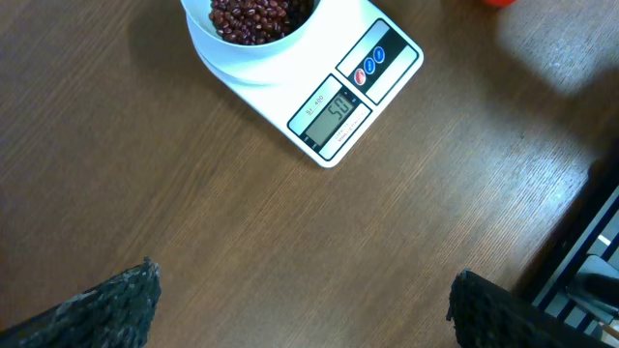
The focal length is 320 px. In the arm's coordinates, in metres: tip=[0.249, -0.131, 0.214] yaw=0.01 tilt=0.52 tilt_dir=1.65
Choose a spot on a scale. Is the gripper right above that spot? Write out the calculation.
Scale: at (319, 80)
Spot straight below the gripper: (318, 222)
Offset right in the picture ≈ 0.000 m
Offset up in the picture ≈ 0.138 m
Picture right, in the arm's axes = (cos(yaw), sin(yaw)) = (cos(0.01), sin(0.01)) = (1.000, 0.010)
Picture up, in the arm's axes = (-sin(yaw), cos(yaw)) = (-0.010, 1.000)
Move = offset right · picture right + offset up · picture up = 0.000 · (1.000, 0.010) + 0.138 · (-0.010, 1.000) = (-0.001, 0.138) m
Goal = tip + move = (0.249, -0.131) + (-0.001, 0.138) = (0.248, 0.007) m
Distance to move = √((-0.001)² + 0.138²) = 0.138 m
Lined up (within 0.02 m)? 0.138 ≥ 0.02, so no
